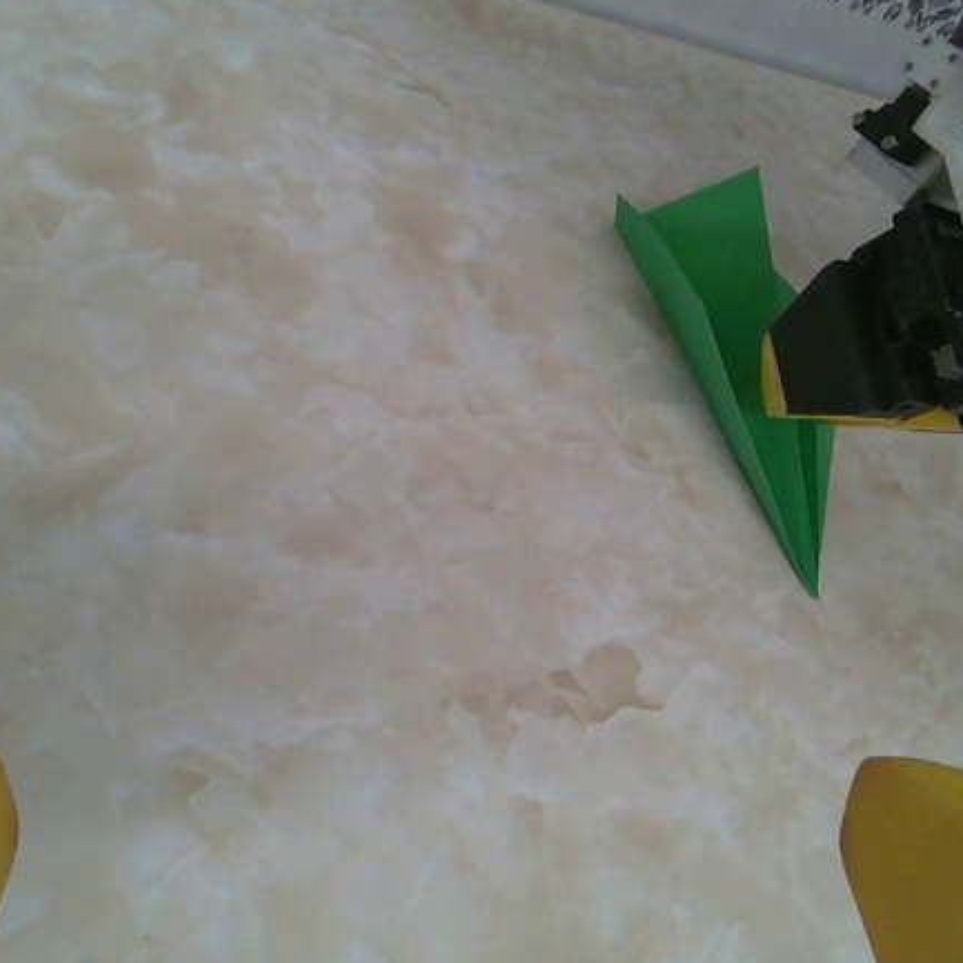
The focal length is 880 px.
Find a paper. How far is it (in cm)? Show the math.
Pixel: (699, 250)
Opposite edges: (687, 199), (798, 577)
Size in the image = sqrt((798 - 687)^2 + (577 - 199)^2) = 394 px
Real size ≈ 18.6 cm
Distance from the camera = focal length * real size / size in the image = 880 * 18.6 / 394 = 41.5 cm
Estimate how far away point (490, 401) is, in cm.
36.0
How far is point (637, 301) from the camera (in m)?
0.429
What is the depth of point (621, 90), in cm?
52.5
